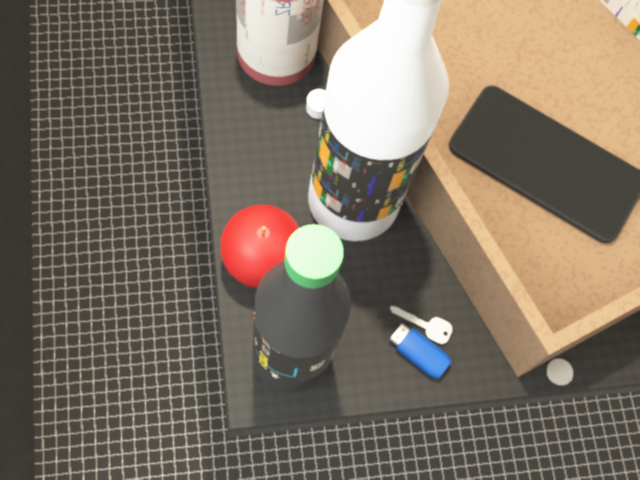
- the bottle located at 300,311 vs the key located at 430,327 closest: bottle
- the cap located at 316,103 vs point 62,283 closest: cap located at 316,103
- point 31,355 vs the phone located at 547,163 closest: phone located at 547,163
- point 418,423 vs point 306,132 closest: point 306,132
